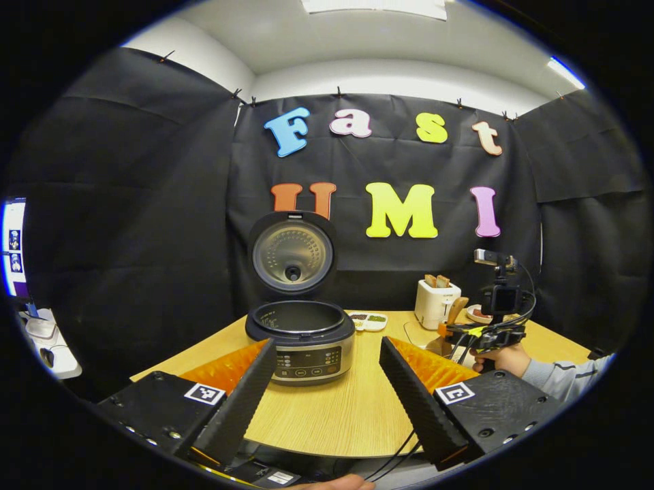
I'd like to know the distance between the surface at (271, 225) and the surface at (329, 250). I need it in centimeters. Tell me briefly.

I'd say 15.3 cm.

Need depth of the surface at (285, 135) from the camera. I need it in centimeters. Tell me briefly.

Somewhere near 103.9 cm.

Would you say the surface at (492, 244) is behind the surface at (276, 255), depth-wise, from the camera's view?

Yes.

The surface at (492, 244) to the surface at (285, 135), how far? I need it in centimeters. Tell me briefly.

Roughly 124.1 cm.

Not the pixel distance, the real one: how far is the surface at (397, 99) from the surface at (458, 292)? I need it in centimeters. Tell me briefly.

Roughly 119.1 cm.

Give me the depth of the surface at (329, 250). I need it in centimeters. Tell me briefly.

Roughly 52.3 cm.

